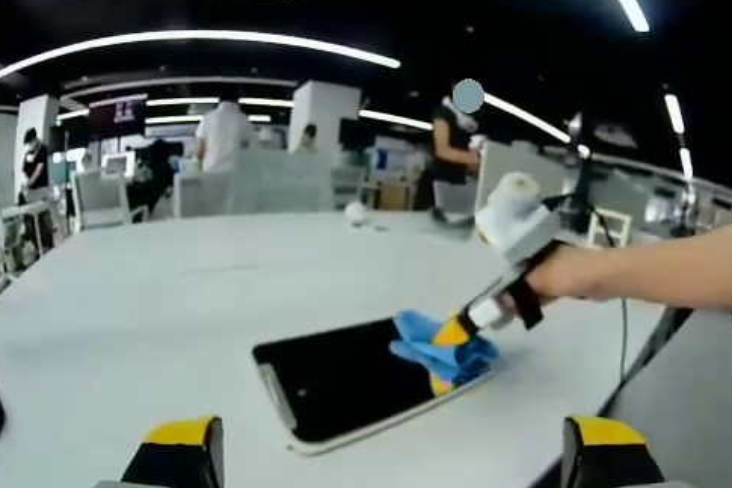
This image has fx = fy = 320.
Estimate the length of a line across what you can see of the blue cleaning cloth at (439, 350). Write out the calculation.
Physical size ≈ 10.5 cm
Endpoints: (400, 334), (484, 368)
Size in pixels = √((484 − 400)² + (368 − 334)²) = 91 px
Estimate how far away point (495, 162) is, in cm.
119.7
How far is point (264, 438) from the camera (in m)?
0.22
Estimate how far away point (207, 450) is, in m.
0.08
